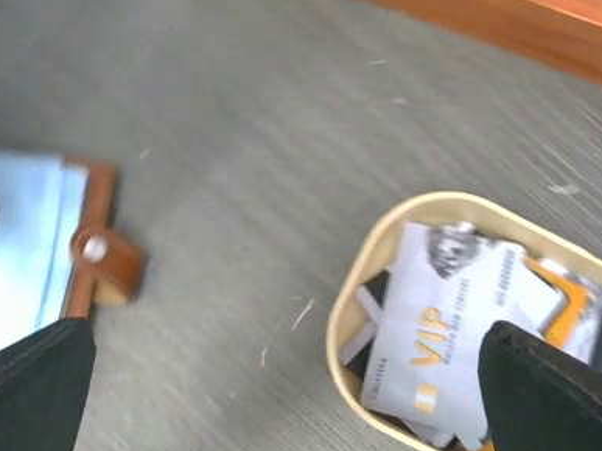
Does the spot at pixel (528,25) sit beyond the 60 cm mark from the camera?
no
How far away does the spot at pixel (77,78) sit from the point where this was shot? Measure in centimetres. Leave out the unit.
32.5
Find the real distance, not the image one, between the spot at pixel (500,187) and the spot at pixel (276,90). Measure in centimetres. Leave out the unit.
11.6
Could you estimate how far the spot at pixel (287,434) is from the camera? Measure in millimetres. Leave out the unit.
299
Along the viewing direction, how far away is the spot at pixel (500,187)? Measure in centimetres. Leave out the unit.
32.0
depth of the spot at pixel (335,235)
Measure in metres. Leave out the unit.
0.314
